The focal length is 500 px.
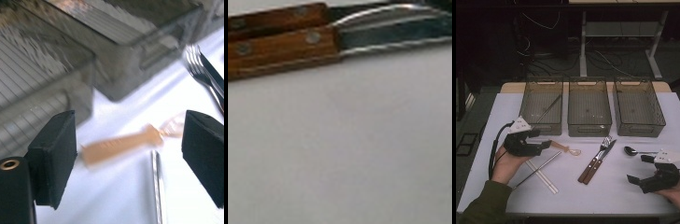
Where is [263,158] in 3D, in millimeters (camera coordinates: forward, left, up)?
(169, 26, -16)

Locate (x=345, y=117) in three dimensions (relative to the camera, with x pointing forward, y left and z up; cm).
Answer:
(17.5, -0.2, -0.2)

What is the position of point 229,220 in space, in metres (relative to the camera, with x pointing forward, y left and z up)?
(0.155, 0.034, -0.034)

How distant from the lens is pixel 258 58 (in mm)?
195

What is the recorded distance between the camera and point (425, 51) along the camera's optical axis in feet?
0.624

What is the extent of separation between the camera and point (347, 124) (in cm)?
17.2

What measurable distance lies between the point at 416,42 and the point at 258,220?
8.8 centimetres

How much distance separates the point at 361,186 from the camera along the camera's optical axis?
15.4 cm

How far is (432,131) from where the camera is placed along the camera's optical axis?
16.3 centimetres

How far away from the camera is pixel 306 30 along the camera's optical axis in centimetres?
20.0

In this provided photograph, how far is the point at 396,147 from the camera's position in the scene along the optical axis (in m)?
0.162

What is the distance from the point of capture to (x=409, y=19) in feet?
0.650

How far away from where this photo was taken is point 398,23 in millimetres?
198
